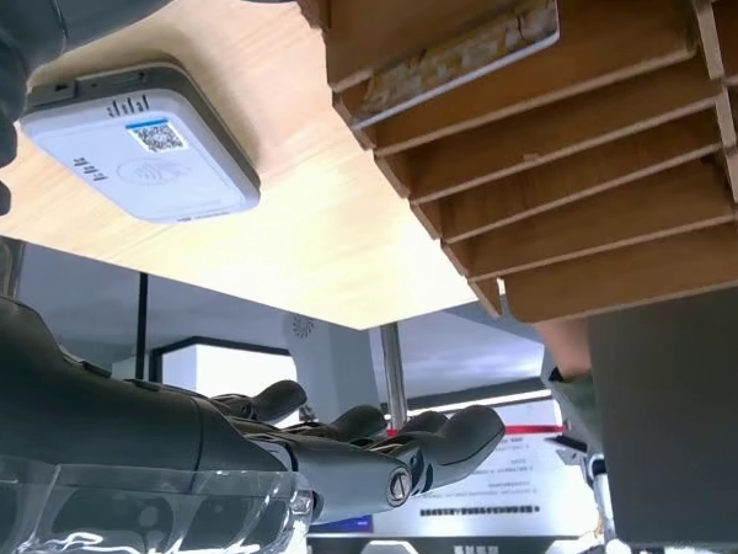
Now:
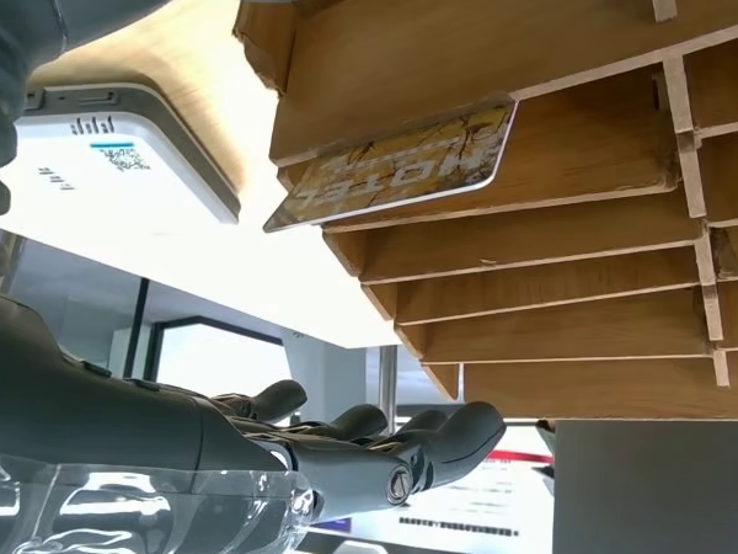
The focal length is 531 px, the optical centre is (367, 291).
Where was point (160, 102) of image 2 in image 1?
[186, 78]
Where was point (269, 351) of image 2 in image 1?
[275, 362]
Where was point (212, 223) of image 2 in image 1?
[235, 200]
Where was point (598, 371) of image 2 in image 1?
[631, 260]
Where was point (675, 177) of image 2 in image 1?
[694, 42]
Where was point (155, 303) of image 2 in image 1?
[154, 329]
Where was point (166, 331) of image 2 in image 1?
[164, 356]
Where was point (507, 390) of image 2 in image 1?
[546, 294]
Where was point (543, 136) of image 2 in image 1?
[567, 31]
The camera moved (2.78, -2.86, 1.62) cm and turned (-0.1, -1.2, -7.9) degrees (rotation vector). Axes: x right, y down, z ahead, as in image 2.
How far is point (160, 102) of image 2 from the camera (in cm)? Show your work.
Same point in image 1: (186, 78)
Lens distortion: small
Corrected for the turn = (186, 78) rotated by (0.1, 1.2, 7.9) degrees = (229, 56)
Disparity in x = 229 - 160 = 69 px
Pixels from centre = 229 - 367 = -138 px
Depth = (focal length * move right - pixels from centre * move ahead) / disparity = (531 * 2.78 - (-138) * 1.62) / 69 = (1476.18 - (-223.56)) / 69 = 1699.74 / 69 = 24.6 cm
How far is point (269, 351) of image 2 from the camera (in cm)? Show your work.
Same point in image 1: (275, 362)
Lens distortion: small
Corrected for the turn = (275, 362) rotated by (0.1, 1.2, 7.9) degrees = (278, 348)
Disparity in x = 278 - 269 = 9 px, too small to triangulate
Estimated depth ~ 413.9 cm
